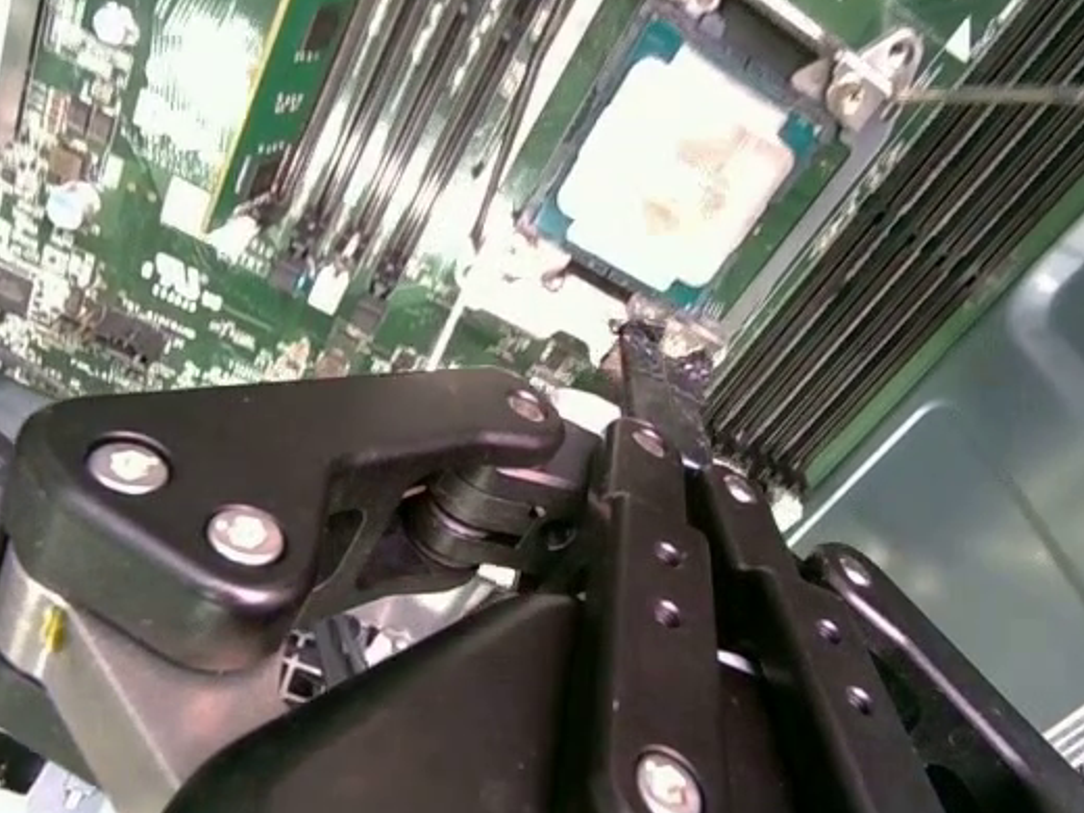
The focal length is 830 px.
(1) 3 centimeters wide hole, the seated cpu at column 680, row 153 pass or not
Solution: no
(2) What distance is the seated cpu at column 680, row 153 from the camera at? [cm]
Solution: 18.4
